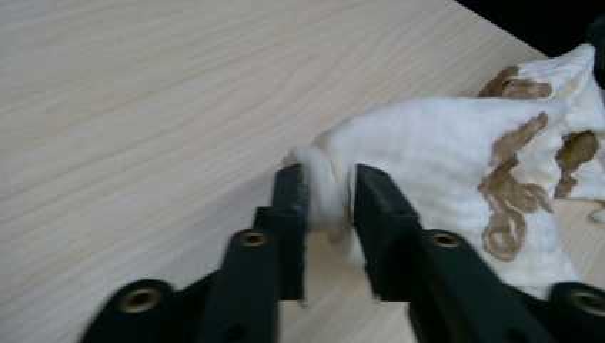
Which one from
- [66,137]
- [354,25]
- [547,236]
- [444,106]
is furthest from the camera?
[354,25]

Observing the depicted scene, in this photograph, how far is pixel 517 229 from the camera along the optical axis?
15.3cm

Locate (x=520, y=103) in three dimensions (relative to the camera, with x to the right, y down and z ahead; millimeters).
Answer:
(110, -34, 155)

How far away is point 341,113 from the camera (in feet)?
0.757

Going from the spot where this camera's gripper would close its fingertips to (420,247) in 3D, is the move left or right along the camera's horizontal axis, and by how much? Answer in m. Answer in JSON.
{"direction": "right", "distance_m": 0.017}

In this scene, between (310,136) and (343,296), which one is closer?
(343,296)

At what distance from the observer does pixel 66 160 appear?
0.177 m

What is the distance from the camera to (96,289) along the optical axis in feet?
0.471

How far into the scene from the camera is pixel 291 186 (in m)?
0.093

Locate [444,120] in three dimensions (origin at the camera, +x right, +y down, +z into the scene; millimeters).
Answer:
(61, -22, 134)

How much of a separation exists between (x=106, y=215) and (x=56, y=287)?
0.126 feet

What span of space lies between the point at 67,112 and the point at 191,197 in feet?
0.339

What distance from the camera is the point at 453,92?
26.6cm

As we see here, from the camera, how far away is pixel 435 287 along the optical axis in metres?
0.061

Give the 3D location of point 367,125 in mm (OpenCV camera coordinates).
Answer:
(27, -20, 130)

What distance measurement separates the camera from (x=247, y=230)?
0.075 metres

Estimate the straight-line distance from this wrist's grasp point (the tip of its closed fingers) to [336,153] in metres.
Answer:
0.018

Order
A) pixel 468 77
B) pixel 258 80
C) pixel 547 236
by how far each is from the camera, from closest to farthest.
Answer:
pixel 547 236
pixel 258 80
pixel 468 77

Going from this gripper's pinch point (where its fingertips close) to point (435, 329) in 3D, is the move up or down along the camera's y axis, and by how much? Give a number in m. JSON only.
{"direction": "down", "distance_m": 0.025}

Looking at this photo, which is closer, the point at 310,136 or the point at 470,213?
the point at 470,213

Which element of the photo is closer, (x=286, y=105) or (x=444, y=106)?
(x=444, y=106)

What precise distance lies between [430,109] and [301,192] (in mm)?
78

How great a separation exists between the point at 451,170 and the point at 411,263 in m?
0.070

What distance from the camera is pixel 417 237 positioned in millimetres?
73

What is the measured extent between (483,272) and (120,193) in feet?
0.576

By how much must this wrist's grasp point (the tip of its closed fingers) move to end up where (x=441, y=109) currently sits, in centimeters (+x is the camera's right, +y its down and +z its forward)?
(5.2, -3.5, 2.3)

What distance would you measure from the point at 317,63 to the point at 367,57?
0.161 feet
